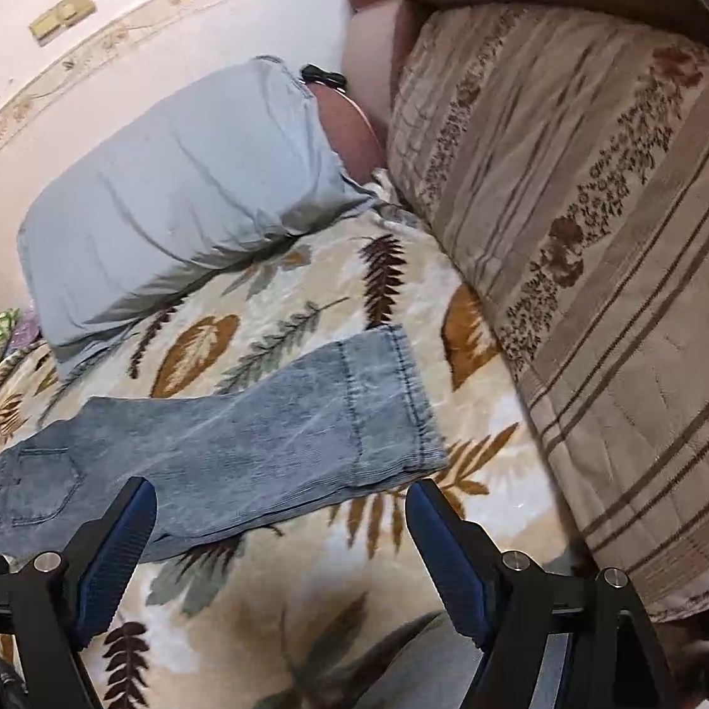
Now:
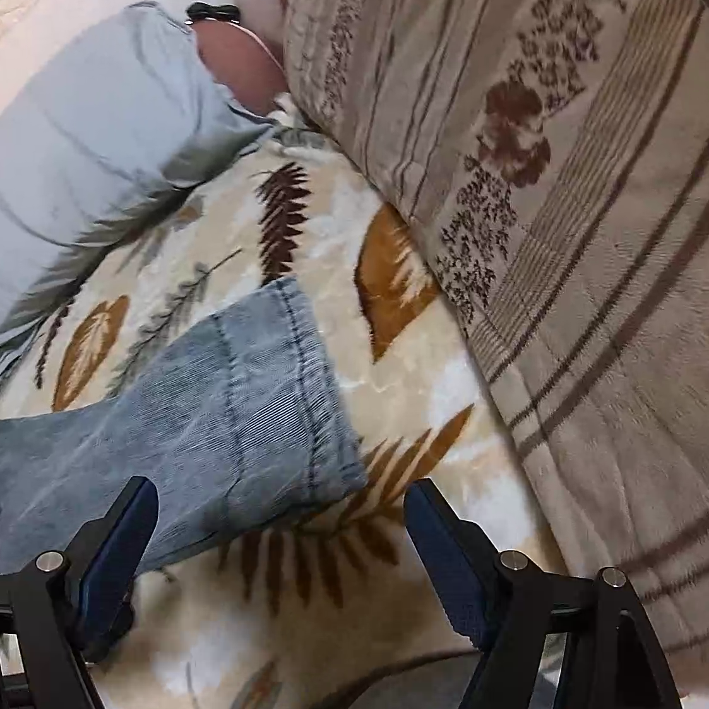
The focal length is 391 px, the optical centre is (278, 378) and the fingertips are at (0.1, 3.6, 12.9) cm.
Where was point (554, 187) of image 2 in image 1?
[582, 289]
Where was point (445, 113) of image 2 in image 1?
[522, 227]
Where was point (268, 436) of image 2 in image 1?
[382, 428]
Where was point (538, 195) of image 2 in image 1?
[572, 293]
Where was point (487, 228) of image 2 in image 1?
[539, 310]
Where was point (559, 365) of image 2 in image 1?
[574, 394]
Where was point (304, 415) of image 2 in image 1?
[411, 415]
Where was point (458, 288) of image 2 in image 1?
[514, 348]
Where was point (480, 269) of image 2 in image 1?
[531, 336]
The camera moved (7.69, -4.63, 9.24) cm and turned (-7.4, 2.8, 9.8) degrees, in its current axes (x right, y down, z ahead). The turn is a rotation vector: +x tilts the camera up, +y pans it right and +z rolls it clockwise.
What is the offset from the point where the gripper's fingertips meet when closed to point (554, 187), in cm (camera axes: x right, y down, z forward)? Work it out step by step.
In image 1: (582, 289)
Lens distortion: too large to triangulate
Depth ≈ 11.8 cm
Right of the camera ≈ 11.5 cm
Down from the camera ≈ -8.0 cm
Offset = (right, down, depth) - fingertips = (11.5, -8.0, 11.8) - (0.1, 3.6, 12.9) = (11.4, -11.6, -1.1) cm
Is that point where the fingertips would close? no
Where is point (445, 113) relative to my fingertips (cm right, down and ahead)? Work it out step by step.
In image 1: (522, 227)
Lens distortion: too large to triangulate
Depth ≈ 18.1 cm
Right of the camera ≈ 10.1 cm
Down from the camera ≈ -16.1 cm
Offset = (right, down, depth) - fingertips = (10.1, -16.1, 18.1) - (0.1, 3.6, 12.9) = (10.0, -19.7, 5.2) cm
Is that point where the fingertips would close? no
